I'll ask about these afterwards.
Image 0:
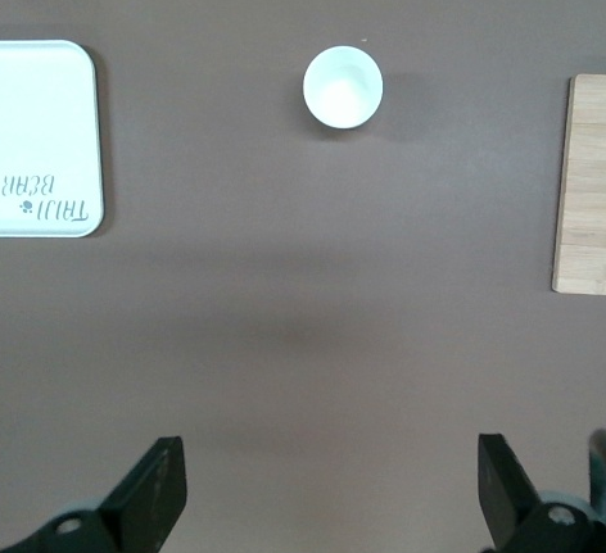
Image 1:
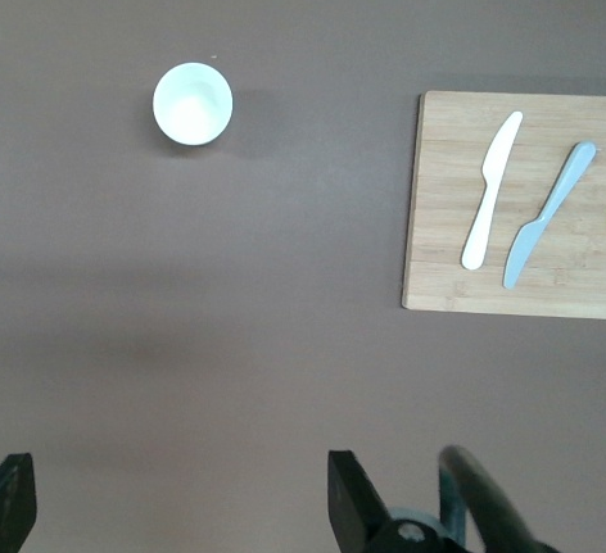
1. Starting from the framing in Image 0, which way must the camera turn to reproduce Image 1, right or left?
right
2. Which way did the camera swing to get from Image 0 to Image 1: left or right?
right
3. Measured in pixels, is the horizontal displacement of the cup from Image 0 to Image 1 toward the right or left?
left
